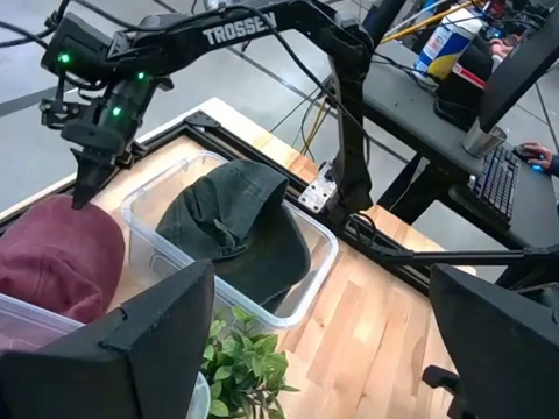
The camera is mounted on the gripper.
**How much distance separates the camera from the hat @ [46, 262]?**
About 46.0 centimeters

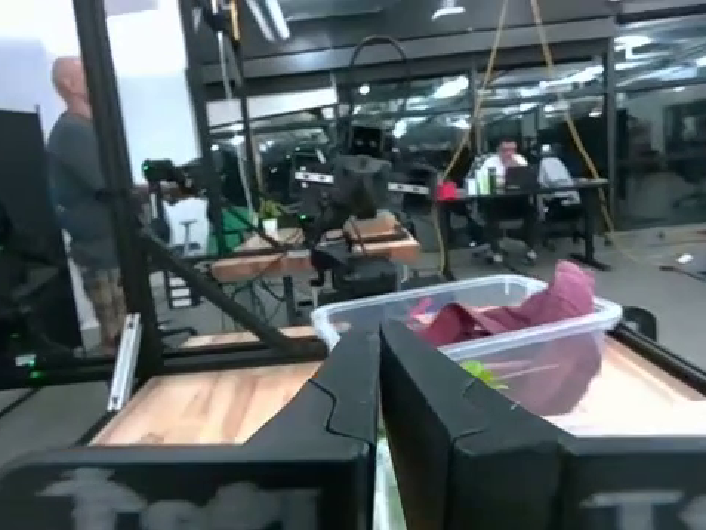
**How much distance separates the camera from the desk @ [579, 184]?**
About 427.5 centimeters

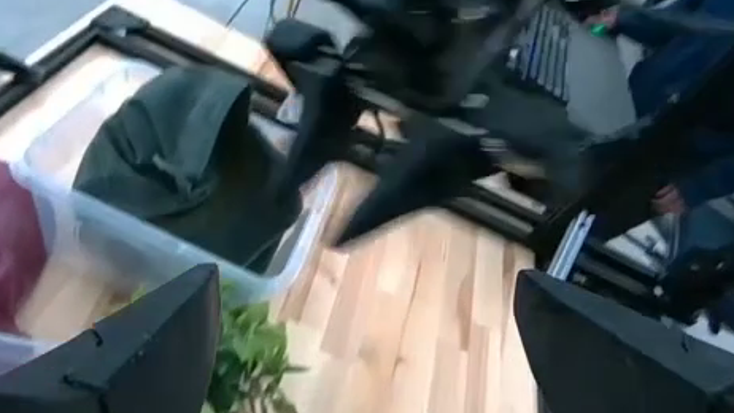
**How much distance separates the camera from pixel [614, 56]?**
About 130.5 centimeters

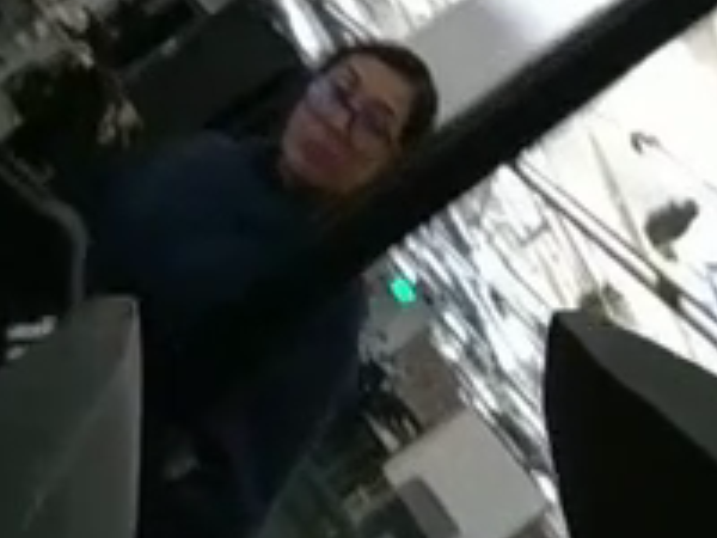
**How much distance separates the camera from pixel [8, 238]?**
About 50.0 centimeters

